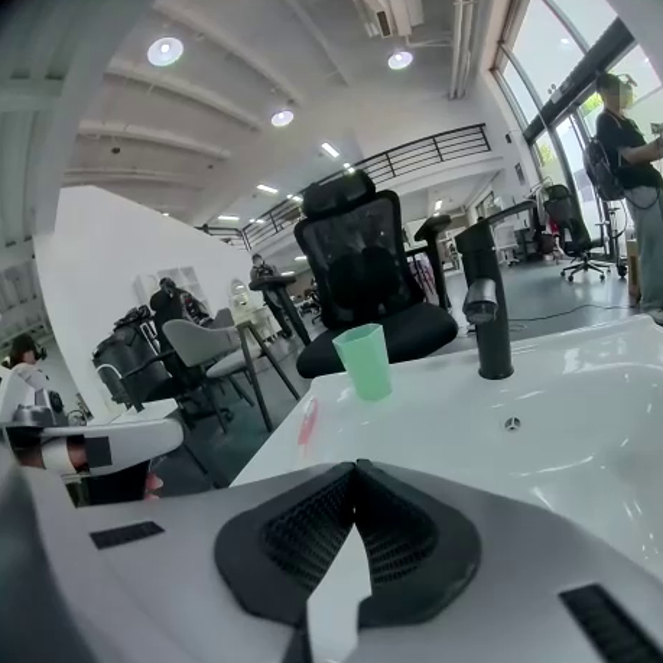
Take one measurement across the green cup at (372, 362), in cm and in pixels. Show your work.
Real span ~ 5.5 cm
Opposite edges: (346, 370), (387, 358)
Apparent span = sqrt((387 - 346)**2 + (370 - 358)**2) = 43 px
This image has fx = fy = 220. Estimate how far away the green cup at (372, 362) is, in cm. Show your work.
Distance from the camera = focal length * real span / apparent span = 220 * 5.5 / 43 = 28.1 cm
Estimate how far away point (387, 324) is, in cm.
78.9
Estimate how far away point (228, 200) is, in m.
4.48
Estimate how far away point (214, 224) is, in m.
4.78
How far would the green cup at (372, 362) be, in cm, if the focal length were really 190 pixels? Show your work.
Distance from the camera = focal length * real span / apparent span = 190 * 5.5 / 43 = 24.3 cm
